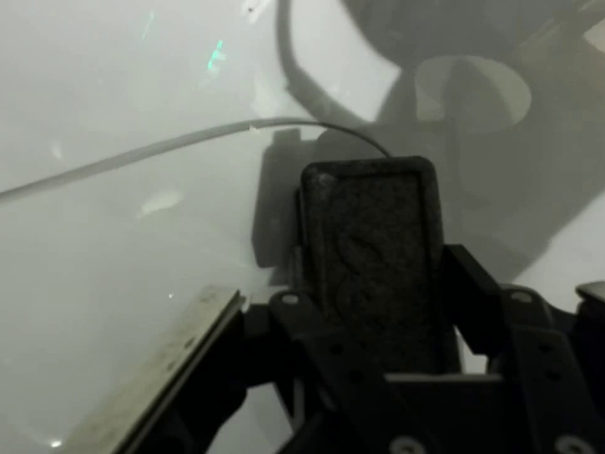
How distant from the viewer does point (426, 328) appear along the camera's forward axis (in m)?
0.150

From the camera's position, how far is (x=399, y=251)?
158 mm

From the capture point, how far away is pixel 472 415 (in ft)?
0.285

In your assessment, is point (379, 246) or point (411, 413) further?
point (379, 246)

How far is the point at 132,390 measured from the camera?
89 mm

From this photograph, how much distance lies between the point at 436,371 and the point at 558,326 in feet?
0.144

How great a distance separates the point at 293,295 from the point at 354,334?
34 millimetres

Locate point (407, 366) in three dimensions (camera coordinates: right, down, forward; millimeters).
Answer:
(33, 44, 148)

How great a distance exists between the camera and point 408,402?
0.090m

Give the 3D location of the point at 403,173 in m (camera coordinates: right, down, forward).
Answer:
(0.036, -0.019, 0.166)

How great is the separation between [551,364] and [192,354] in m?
0.073

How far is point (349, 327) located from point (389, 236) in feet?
0.113

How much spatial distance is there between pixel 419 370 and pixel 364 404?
0.249 feet

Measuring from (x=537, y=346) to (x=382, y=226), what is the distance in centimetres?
7.1

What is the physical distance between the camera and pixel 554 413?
0.251 feet

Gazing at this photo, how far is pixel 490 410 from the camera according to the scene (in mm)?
88

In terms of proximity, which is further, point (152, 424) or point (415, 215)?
point (415, 215)

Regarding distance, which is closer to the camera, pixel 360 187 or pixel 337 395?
pixel 337 395

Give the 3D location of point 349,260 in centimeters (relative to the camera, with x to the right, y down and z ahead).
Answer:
(1.6, 1.1, 15.5)

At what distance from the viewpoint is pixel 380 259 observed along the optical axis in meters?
0.157

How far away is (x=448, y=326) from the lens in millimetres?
150
